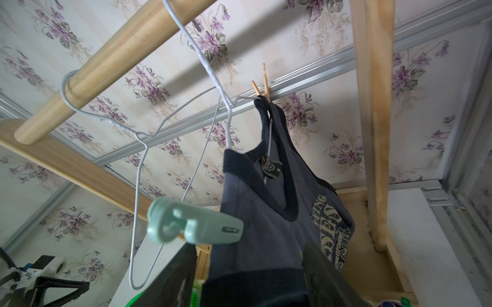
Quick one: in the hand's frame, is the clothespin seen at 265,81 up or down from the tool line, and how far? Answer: up by 53 mm
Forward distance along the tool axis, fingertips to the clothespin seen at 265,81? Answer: about 303 mm
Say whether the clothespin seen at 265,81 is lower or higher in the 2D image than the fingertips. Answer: higher
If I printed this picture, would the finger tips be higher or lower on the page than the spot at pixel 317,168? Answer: lower
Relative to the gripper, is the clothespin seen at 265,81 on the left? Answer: no
